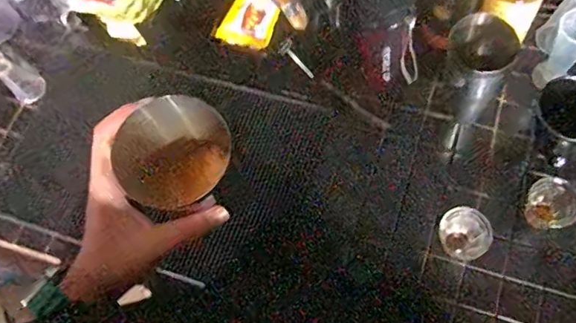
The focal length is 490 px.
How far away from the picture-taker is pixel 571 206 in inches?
23.26

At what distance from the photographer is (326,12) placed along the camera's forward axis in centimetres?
69.1

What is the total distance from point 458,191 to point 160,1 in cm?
51.2

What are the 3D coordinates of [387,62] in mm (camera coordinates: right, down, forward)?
(140, -138, 660)

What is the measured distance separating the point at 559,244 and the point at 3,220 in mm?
785

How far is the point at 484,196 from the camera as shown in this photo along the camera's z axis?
0.65m

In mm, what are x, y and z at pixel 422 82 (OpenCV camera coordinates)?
(202, -118, 703)

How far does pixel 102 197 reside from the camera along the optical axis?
38.2 centimetres

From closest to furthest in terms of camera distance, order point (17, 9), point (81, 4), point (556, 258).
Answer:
point (556, 258) → point (81, 4) → point (17, 9)

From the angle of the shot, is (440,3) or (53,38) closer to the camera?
(440,3)

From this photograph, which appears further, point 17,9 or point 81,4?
point 17,9

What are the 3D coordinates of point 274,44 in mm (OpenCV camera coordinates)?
(-15, -163, 688)

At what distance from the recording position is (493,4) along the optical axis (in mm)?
617

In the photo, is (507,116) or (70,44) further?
(70,44)

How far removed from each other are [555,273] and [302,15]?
1.570 feet

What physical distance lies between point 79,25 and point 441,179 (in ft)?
2.13

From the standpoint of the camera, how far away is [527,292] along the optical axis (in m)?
0.59

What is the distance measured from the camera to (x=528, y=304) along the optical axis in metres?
0.59

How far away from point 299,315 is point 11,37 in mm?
688

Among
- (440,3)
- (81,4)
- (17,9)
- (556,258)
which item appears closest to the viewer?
(556,258)

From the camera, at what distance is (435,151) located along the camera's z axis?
70.0 cm

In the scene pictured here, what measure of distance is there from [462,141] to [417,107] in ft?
0.28

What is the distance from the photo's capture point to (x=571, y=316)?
1.842 feet
